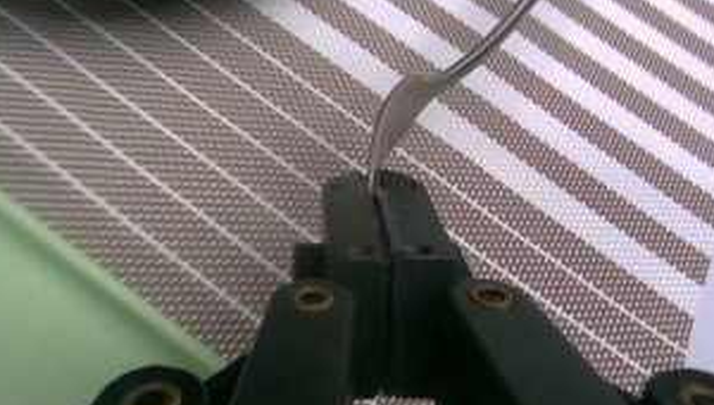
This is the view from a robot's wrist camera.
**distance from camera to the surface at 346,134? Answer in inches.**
5.8 in

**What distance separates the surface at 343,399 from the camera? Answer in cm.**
5.5 cm

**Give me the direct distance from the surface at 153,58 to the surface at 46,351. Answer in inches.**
3.2 in

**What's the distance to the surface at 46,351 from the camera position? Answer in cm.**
10.7 cm

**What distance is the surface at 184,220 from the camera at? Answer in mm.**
128 mm

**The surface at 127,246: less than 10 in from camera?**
yep

